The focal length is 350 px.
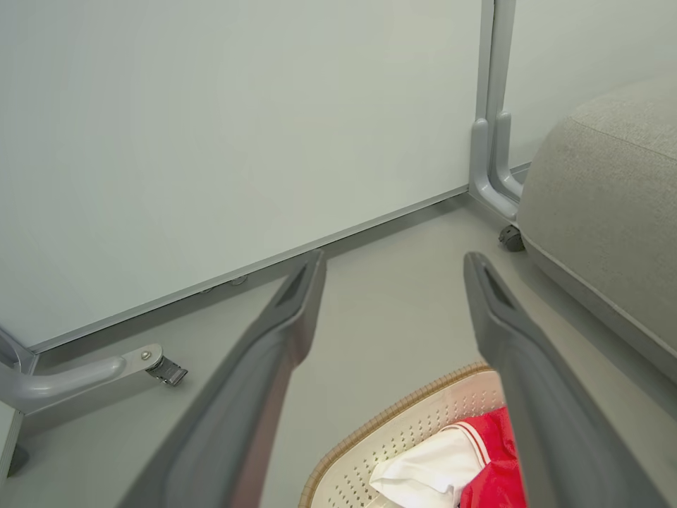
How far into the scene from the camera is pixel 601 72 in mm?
746

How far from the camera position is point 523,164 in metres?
0.83

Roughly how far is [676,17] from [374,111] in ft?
2.89

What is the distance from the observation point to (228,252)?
0.68 metres

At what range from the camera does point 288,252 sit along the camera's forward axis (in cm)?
73.1

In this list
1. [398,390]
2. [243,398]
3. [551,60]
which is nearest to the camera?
[243,398]

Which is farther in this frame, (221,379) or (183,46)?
(183,46)

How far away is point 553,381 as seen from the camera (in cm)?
6.1

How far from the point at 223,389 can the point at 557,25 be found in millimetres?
896

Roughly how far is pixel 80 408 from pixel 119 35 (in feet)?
1.93

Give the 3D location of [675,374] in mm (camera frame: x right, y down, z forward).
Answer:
(449, 164, 400)

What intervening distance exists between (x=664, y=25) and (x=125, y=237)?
1.30 meters

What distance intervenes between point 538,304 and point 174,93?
0.69 metres

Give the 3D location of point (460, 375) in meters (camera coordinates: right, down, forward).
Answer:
(0.140, 0.140, 0.385)

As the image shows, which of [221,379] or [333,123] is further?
[333,123]

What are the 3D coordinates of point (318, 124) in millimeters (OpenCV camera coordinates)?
(-34, -223, 598)

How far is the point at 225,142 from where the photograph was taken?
1.853 feet

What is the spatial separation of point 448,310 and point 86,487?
2.049ft

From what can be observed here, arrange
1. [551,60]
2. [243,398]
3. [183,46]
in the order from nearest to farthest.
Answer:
[243,398], [183,46], [551,60]

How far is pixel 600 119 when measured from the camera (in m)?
0.43

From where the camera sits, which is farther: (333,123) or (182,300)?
(182,300)

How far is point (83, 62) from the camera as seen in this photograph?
44.9cm

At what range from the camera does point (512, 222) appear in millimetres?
698
